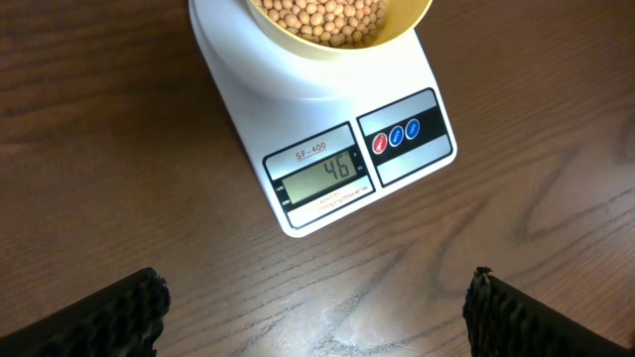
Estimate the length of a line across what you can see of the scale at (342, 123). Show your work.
Real span: about 15.0 cm
Edge pixels: (234, 123), (418, 42)
Apparent span = sqrt((418 - 234)^2 + (123 - 42)^2) = 201 px
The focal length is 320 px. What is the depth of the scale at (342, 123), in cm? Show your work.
Distance from the camera = focal length * real span / apparent span = 320 * 15.0 / 201 = 23.9 cm
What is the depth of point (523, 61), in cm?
29.1
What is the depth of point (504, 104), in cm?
28.4
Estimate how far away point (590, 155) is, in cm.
30.3
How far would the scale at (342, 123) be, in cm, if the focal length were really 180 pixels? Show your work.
Distance from the camera = focal length * real span / apparent span = 180 * 15.0 / 201 = 13.4 cm
